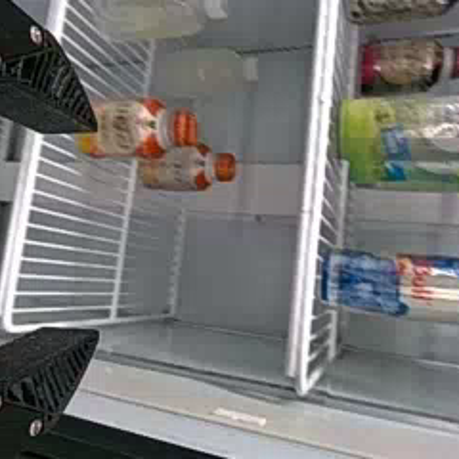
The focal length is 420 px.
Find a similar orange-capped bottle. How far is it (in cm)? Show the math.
Pixel: (140, 129)
Edge pixels: (136, 100), (136, 155)
Apparent span = 155 - 100 = 55 px
True span: about 5.7 cm
Depth = focal length * true span / apparent span = 420 * 5.7 / 55 = 43.5 cm
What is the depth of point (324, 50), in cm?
32.2
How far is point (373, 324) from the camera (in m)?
0.606
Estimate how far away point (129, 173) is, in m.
0.565
